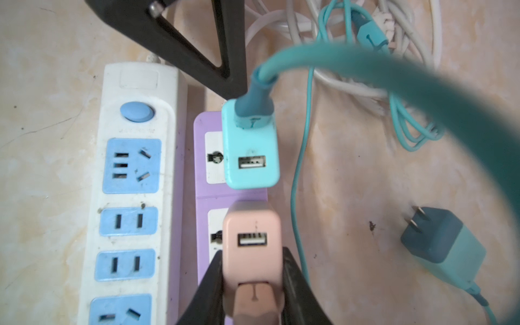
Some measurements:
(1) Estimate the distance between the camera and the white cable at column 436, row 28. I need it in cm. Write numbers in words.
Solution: Twenty centimetres
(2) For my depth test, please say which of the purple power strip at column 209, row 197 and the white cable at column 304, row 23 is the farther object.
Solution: The white cable
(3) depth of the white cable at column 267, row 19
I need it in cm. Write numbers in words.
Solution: Fifteen centimetres
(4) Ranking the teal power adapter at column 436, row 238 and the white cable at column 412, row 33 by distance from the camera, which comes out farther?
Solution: The white cable
